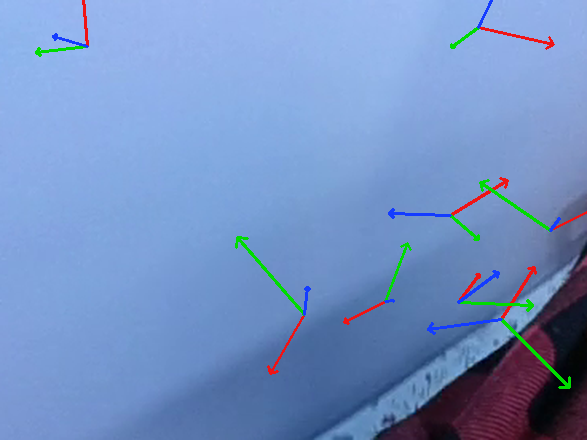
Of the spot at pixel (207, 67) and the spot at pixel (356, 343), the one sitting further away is the spot at pixel (356, 343).
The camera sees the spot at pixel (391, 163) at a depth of 54.9 cm.
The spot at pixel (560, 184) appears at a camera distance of 71.5 cm.
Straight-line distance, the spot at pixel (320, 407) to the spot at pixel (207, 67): 38.1 cm.
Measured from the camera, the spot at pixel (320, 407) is 58.6 cm away.
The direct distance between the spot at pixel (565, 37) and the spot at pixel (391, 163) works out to 33.7 cm.
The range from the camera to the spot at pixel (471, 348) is 64.8 cm.
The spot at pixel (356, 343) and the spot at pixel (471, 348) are 16.7 cm apart.
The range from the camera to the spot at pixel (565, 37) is 64.2 cm.
